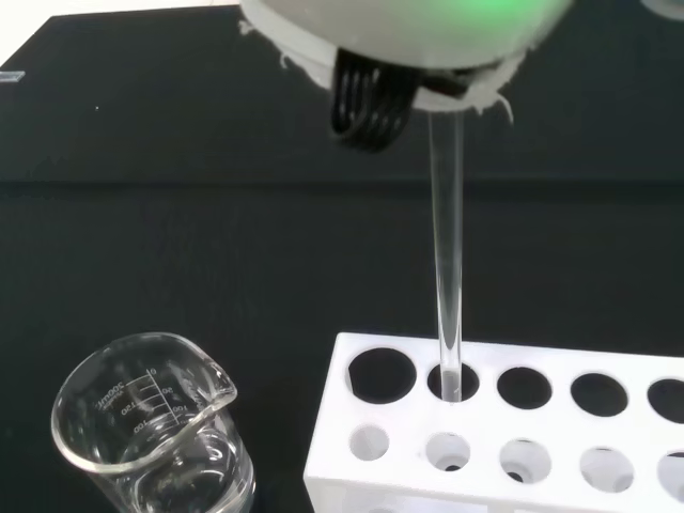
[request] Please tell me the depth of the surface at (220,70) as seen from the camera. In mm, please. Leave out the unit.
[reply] 674
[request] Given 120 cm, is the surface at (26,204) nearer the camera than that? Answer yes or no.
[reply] Yes
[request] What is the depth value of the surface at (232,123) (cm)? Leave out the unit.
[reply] 60.0
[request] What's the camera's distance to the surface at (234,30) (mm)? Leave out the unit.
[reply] 736
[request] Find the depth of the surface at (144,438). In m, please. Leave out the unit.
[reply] 0.334
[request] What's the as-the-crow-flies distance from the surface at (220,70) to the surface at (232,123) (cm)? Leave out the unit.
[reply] 10.5
